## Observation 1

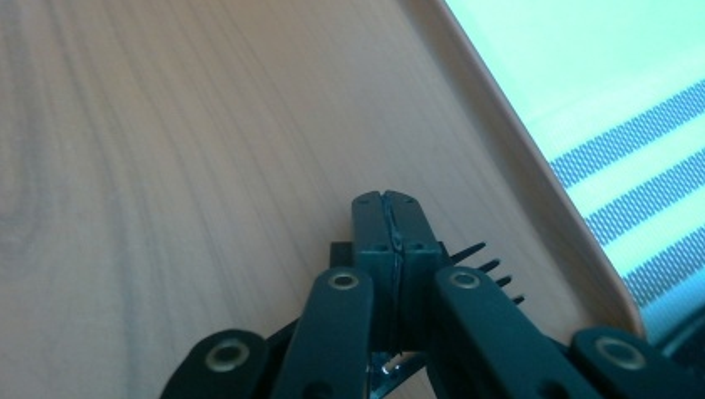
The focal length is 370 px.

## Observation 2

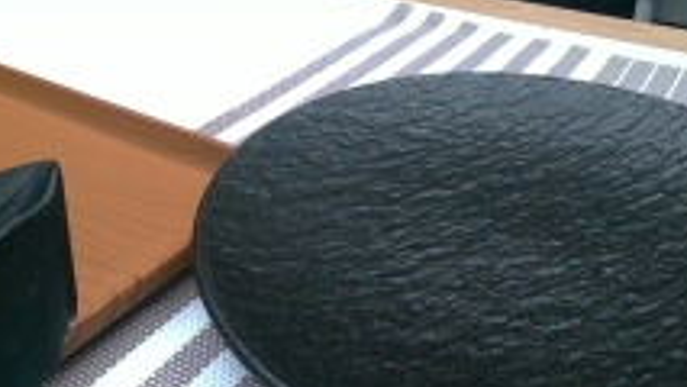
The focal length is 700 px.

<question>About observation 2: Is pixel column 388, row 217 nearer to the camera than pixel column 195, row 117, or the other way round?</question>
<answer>The nearer one is pixel column 388, row 217.</answer>
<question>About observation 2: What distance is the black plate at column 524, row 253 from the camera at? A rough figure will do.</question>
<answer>The depth is 9 inches.</answer>
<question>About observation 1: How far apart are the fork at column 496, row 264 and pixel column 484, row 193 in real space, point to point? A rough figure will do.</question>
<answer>Roughly 1 inch in a straight line.</answer>
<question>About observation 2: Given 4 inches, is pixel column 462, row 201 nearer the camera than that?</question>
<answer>no</answer>
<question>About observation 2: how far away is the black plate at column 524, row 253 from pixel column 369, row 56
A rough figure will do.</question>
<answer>Best guess: 8 inches.</answer>
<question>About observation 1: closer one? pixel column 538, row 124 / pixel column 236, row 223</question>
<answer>Pixel column 236, row 223 sits closer.</answer>
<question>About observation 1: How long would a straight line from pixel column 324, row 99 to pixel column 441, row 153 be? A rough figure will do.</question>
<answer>The distance is about 2 inches.</answer>
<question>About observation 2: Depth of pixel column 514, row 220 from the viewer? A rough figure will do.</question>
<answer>That's 10 inches.</answer>
